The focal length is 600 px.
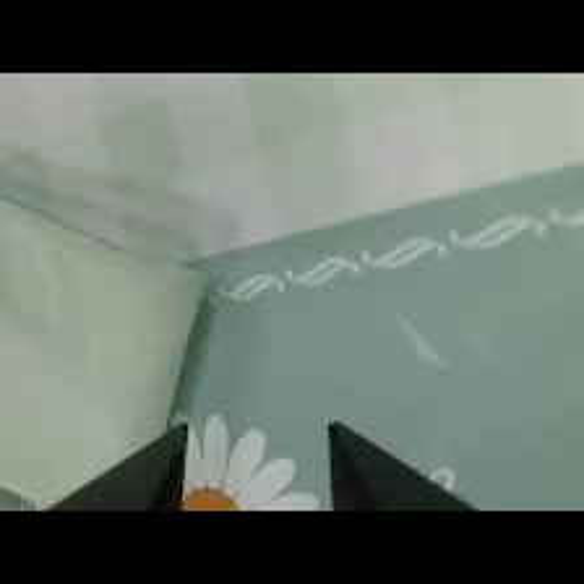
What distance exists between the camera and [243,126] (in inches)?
10.78

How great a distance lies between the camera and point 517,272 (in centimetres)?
23.3

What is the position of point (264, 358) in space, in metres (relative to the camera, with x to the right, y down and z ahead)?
(0.005, 0.016, 0.286)

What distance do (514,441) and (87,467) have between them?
213 millimetres

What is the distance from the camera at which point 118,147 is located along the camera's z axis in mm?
303

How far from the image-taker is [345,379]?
0.885ft

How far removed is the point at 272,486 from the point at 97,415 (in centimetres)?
9.9

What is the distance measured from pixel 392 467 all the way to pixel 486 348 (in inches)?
4.17

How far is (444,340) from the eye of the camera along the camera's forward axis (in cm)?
24.8

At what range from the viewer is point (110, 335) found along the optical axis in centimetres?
30.5

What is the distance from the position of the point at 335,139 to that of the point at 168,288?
10.5 centimetres

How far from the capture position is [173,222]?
29.6cm

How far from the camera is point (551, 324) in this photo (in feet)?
0.753

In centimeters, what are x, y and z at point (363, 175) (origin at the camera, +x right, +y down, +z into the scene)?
(4.7, -6.3, 25.4)

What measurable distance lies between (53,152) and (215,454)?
0.597ft

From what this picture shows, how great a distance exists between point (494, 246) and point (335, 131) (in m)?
0.082

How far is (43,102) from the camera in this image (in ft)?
1.038

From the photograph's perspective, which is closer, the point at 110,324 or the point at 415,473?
the point at 415,473

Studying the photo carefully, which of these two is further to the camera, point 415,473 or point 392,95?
point 392,95

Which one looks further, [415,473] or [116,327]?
[116,327]

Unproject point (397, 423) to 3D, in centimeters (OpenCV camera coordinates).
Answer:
(6.3, 4.4, 26.2)
